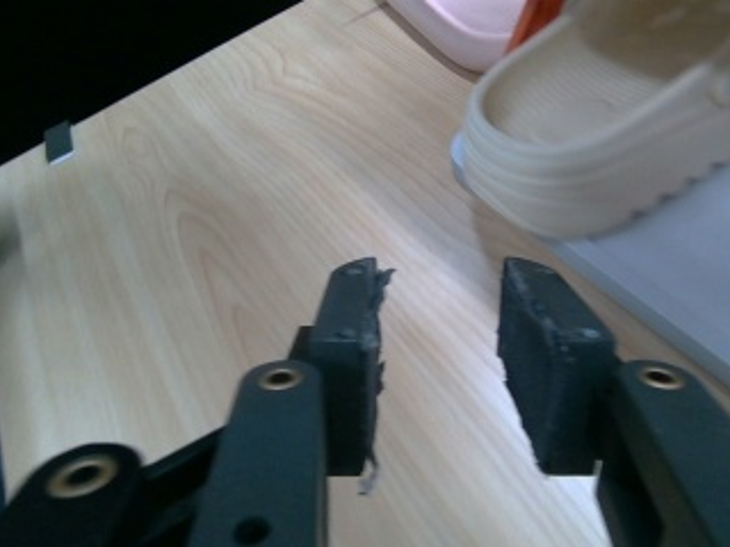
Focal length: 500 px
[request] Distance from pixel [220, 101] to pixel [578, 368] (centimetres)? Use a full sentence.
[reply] distance from pixel [578, 368] to pixel [220, 101] is roughly 36.8 cm
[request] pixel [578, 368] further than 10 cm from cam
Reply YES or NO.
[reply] NO
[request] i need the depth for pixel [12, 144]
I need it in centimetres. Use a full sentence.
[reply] The estimated depth of pixel [12, 144] from the camera is 42.9 cm.
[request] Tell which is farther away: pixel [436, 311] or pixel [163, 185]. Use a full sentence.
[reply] Of the two, pixel [436, 311] and pixel [163, 185], the farther is pixel [163, 185].
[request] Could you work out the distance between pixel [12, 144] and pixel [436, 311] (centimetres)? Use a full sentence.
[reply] The actual distance between pixel [12, 144] and pixel [436, 311] is close to 40.2 cm.
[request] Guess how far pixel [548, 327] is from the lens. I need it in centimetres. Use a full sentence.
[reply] Pixel [548, 327] lies at roughly 7.6 cm from the camera.
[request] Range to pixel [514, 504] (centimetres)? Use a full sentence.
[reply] Judging by eye, pixel [514, 504] is 17.2 cm from the camera.
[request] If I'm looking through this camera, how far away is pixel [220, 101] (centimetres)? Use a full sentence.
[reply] Pixel [220, 101] appears at a camera distance of 38.1 cm.
